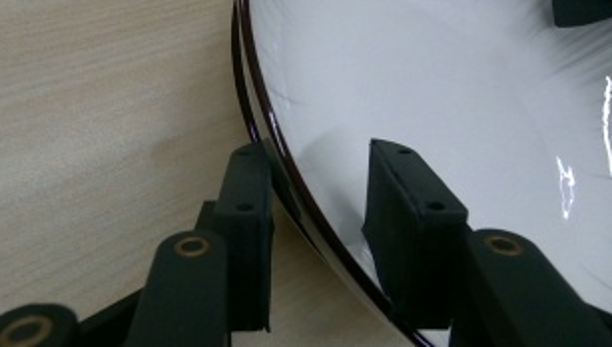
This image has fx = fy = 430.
> I need the depth offset of the spot at pixel (176, 168) relative to the spot at pixel (325, 238), please.
5.3 cm.
> How far into the scene is the plate at (463, 110), counting from the camera?
18.5 cm.
> Depth to the spot at pixel (451, 10), please.
19.5 cm.
> Compared with the spot at pixel (347, 276), is the spot at pixel (499, 74) farther from the camera?
Yes.
> I want to know how far the spot at pixel (216, 180) is from the camera.
14.4 cm.
> What distance is the spot at pixel (296, 20) from the camera at?
14.5 cm.
